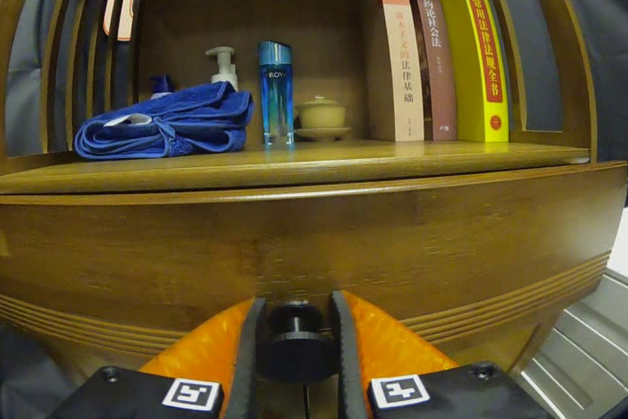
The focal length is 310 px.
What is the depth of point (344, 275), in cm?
16.4
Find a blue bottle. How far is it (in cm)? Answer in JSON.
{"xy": [271, 51], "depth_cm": 45.4}
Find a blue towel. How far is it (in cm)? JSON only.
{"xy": [186, 122], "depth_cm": 28.1}
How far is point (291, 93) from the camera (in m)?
0.488
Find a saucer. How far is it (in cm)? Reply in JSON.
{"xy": [318, 134], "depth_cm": 46.9}
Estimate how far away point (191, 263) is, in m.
0.159
